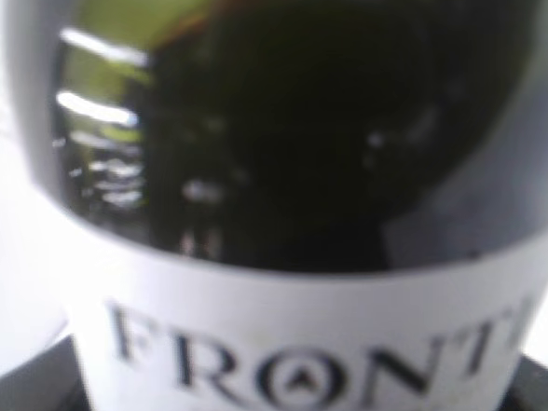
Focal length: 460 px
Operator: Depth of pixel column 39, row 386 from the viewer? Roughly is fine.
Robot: 7 centimetres
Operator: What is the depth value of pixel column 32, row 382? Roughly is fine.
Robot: 7 centimetres
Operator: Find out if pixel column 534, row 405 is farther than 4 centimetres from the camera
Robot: yes
